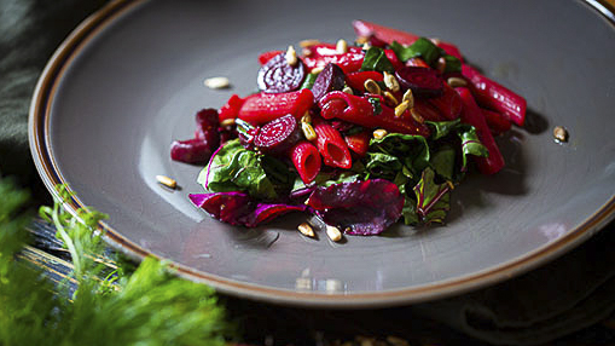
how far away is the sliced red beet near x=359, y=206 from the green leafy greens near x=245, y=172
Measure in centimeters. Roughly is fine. 5
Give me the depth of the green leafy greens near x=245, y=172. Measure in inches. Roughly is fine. 20
